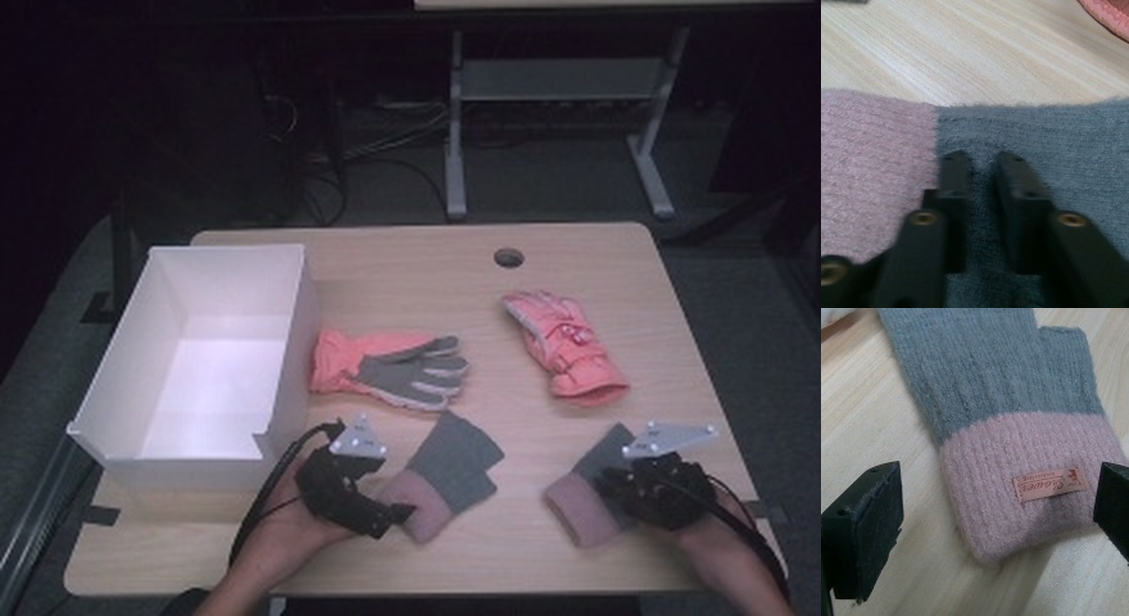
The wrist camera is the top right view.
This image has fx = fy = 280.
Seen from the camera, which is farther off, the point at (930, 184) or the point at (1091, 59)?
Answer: Probably the point at (1091, 59).
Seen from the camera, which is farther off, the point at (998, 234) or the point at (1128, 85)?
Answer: Probably the point at (1128, 85).
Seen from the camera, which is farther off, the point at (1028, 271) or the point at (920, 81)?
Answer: Probably the point at (920, 81).
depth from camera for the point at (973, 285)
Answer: Close to 8.9 cm.
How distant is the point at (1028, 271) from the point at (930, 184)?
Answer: Around 4.4 cm, point to point.
